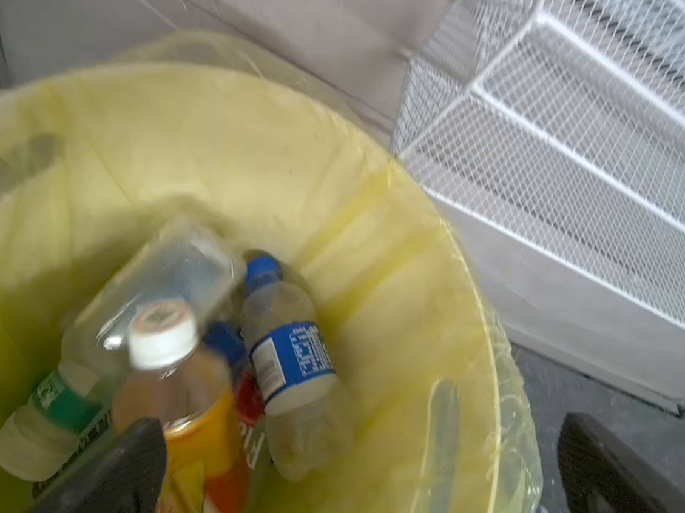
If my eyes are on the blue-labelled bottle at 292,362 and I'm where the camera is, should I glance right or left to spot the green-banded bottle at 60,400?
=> Left.
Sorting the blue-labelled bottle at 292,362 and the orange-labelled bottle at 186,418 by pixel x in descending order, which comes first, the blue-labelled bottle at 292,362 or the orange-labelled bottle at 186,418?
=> The blue-labelled bottle.
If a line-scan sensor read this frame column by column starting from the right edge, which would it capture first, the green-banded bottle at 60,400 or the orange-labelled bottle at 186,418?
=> The orange-labelled bottle.
